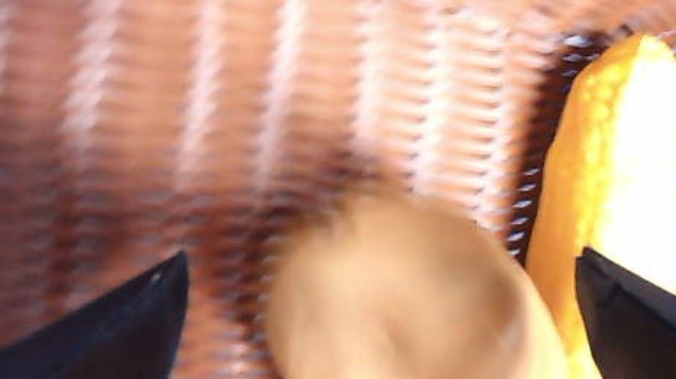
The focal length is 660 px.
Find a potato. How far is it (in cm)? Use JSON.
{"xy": [417, 356], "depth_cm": 14.1}
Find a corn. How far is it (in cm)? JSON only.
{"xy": [620, 211], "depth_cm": 19.1}
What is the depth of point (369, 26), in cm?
18.7
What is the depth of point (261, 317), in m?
0.17
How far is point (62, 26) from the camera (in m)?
0.15
